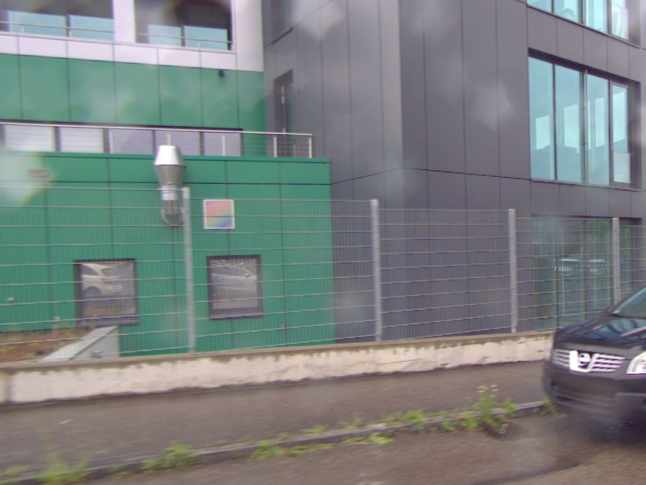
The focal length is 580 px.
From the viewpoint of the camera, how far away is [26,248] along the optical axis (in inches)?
527

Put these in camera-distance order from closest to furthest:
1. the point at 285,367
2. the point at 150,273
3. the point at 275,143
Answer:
1. the point at 285,367
2. the point at 150,273
3. the point at 275,143

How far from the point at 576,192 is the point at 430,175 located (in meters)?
5.51

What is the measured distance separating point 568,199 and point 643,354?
11.0m

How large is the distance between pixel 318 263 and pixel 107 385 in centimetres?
806

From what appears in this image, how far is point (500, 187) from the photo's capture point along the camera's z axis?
13625mm

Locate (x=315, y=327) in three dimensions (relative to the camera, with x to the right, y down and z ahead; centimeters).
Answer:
(-14, 204, 1448)

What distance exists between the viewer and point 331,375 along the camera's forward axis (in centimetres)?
772

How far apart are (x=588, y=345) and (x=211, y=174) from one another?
1050cm

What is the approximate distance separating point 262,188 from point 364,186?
2619 mm

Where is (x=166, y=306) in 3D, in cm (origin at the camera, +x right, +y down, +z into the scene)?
(-351, 142, 1383)

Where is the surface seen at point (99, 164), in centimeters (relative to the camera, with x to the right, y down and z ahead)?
(-482, -161, 1368)

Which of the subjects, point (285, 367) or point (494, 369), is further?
point (494, 369)

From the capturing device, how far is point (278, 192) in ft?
47.0

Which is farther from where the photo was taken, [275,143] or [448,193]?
[275,143]

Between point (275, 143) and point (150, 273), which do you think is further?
point (275, 143)

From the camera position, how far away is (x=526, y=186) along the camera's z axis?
14.1 m

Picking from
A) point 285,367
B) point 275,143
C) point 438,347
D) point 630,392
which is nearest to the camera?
point 630,392

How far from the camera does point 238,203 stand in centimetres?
1419

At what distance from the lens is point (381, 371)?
802 centimetres

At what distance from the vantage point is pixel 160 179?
13363 millimetres

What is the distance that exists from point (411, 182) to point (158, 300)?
6.33m

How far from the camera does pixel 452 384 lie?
8465mm
